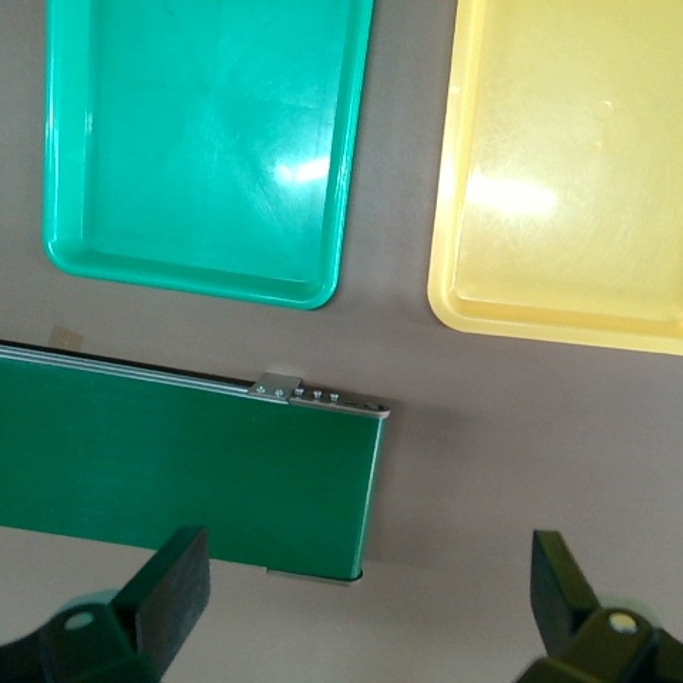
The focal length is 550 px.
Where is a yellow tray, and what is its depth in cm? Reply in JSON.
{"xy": [612, 124], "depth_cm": 46.3}
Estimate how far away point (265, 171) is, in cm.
47.5
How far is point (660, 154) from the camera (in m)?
0.47
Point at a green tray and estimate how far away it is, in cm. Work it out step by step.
Pixel: (201, 124)
Opposite edges: (46, 148), (352, 154)
Size in pixels = √((352 − 46)² + (154 − 148)²) = 306 px
True size ≈ 25.3 cm
Distance = focal length × true size ÷ size in pixels = 550 × 25.3 ÷ 306 = 45.5 cm
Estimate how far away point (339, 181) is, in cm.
46.3
